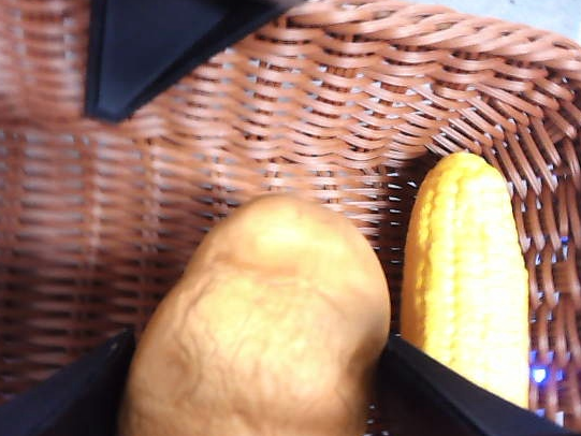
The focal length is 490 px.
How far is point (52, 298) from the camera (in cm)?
17.7
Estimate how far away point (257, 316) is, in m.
0.10
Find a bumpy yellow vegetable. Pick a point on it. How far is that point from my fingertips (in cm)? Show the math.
Where the fingertips would meet: at (251, 344), depth: about 13.3 cm
Bumpy yellow vegetable: at (465, 277), depth: about 17.7 cm
Ahead = object depth - fingertip depth = 17.7 - 13.3 = 4.4 cm
Right of the fingertips: about 7.7 cm
Down from the fingertips: about -1.5 cm
Straight-line distance = sqrt(ahead^2 + right^2 + down^2) = sqrt(4.4^2 + 7.7^2 + (-1.5)^2) = 9.0 cm
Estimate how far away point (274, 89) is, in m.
0.18
